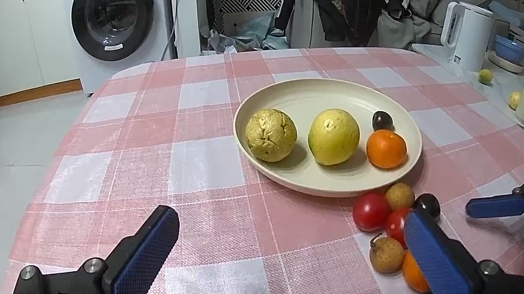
- Set the gripper width for the round yellow fruit near column 333, row 137: how wide is it?
- My estimate is 5 centimeters.
- What is the direct line distance between the small brown fruit near column 386, row 253 and the cream plate near column 301, row 99?
- They're about 23 centimeters apart.
